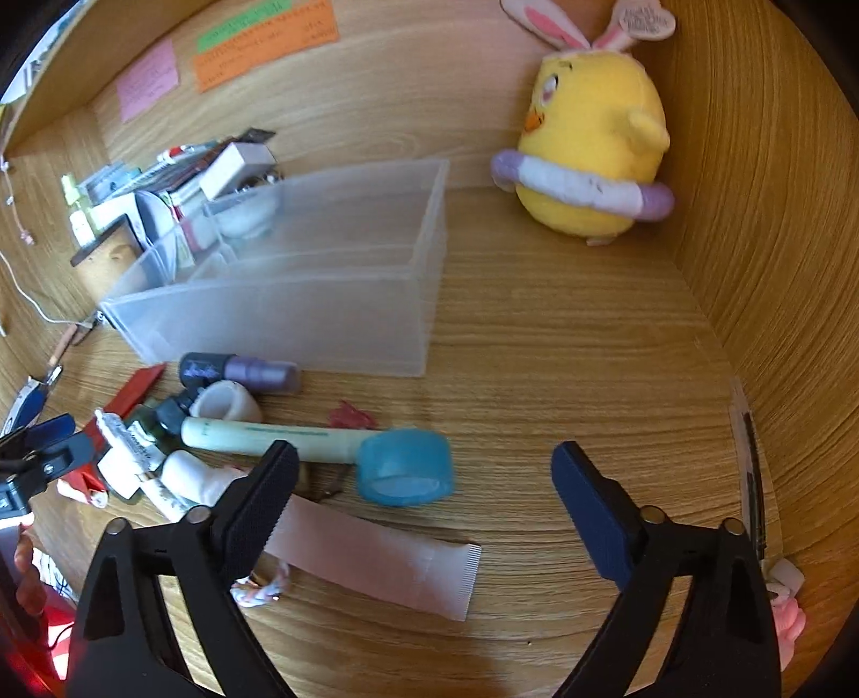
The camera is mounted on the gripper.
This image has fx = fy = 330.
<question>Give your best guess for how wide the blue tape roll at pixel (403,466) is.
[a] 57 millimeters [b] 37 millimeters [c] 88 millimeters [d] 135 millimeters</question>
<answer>[b] 37 millimeters</answer>
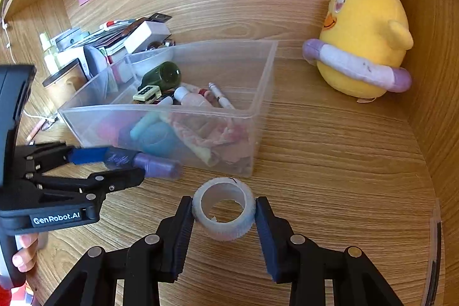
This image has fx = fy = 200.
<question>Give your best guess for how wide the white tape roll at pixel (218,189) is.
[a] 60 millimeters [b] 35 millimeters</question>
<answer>[b] 35 millimeters</answer>
